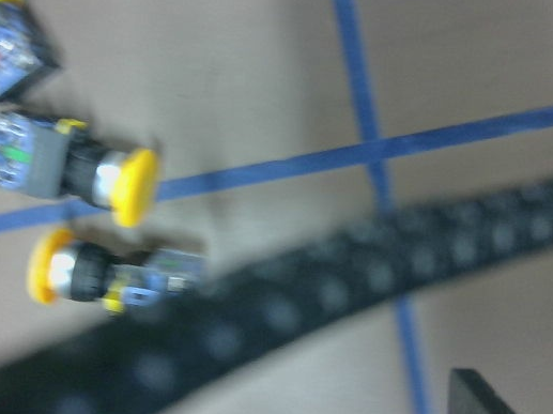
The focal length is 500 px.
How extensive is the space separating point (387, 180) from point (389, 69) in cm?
5.2

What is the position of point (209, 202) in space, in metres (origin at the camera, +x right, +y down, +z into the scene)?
(-0.033, -0.002, 0.242)

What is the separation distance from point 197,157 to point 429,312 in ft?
0.460

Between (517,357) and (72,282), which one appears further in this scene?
(517,357)

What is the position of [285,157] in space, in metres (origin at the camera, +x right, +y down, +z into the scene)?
(0.004, -0.024, 0.238)

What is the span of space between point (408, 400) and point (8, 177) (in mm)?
230

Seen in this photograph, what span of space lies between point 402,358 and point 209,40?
18.6 centimetres

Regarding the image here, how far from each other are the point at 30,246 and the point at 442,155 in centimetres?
20.7

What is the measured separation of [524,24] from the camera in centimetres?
22.9

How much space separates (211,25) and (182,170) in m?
0.069

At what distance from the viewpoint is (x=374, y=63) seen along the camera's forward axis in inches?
9.08

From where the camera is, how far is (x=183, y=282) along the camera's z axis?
24.5cm

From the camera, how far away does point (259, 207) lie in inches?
9.56

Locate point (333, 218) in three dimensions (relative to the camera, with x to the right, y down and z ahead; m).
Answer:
(0.028, 0.006, 0.245)

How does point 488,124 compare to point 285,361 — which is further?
point 285,361

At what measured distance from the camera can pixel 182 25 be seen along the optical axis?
8.88 inches

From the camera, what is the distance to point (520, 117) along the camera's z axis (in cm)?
23.7

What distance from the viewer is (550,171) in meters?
0.243

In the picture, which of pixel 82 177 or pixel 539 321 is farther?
pixel 539 321

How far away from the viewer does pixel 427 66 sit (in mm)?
231

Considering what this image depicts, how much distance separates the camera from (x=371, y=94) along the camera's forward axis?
0.233 metres
